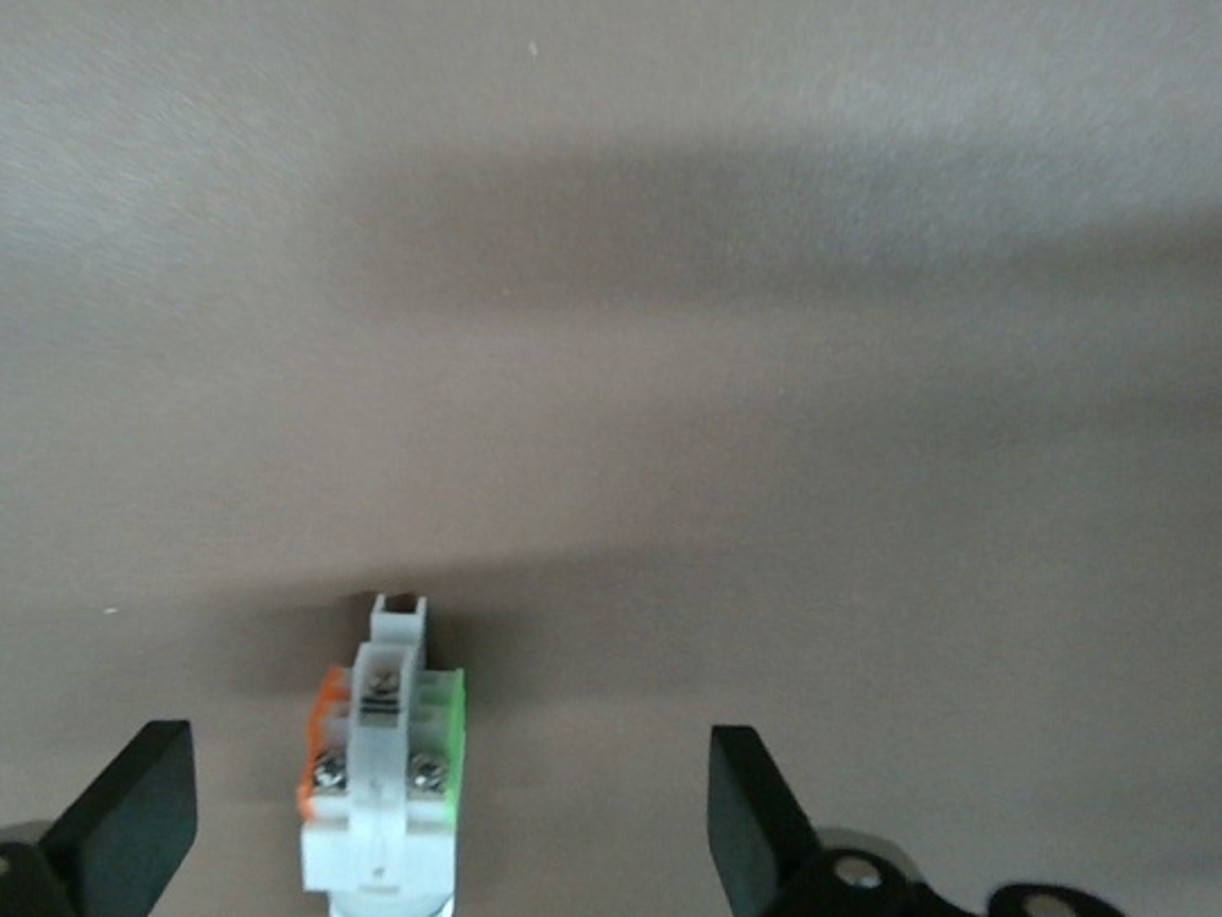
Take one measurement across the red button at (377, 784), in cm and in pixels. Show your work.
Real size ≈ 3.2 cm
Endpoints: (299, 780), (461, 790)
Apparent size = √((461 − 299)² + (790 − 780)²) = 162 px
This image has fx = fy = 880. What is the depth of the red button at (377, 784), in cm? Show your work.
Depth = focal length × real size ÷ apparent size = 880 × 3.2 ÷ 162 = 17.4 cm
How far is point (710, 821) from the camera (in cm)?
15.0
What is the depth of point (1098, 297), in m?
0.187
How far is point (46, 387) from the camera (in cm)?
18.0
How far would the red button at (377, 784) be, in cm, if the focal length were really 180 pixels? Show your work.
Depth = focal length × real size ÷ apparent size = 180 × 3.2 ÷ 162 = 3.6 cm
